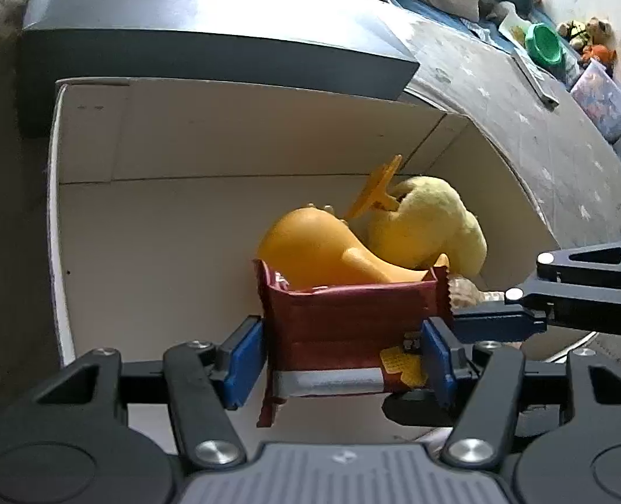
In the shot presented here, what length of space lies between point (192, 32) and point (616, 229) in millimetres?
590

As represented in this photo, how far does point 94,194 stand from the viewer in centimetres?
22.0

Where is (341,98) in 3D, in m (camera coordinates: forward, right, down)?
(0.248, 0.018, -0.091)

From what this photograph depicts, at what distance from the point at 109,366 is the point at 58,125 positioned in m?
0.121

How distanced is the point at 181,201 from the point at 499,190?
0.736ft

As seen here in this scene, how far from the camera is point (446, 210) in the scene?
0.825ft

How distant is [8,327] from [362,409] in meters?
0.182

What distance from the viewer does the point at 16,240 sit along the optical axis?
7.40 inches

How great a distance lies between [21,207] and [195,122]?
0.109 metres

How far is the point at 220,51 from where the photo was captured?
23.8cm

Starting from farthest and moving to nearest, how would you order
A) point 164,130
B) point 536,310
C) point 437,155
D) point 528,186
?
point 528,186 → point 437,155 → point 164,130 → point 536,310

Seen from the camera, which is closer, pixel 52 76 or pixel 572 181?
pixel 52 76

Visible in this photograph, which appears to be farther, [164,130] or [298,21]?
[298,21]

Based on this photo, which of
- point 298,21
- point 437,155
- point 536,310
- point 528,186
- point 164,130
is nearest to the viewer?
point 536,310

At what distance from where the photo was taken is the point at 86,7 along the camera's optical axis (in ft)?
0.633

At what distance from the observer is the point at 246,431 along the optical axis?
18.7 cm

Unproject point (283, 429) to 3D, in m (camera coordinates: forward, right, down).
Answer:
(0.195, -0.014, 0.085)

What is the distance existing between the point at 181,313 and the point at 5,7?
0.317 metres

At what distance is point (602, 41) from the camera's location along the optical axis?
1996mm

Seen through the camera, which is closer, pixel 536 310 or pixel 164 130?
pixel 536 310

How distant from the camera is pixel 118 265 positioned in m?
0.207

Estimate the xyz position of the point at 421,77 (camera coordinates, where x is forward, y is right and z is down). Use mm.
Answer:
(479, 132, -208)

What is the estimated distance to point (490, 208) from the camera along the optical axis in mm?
310
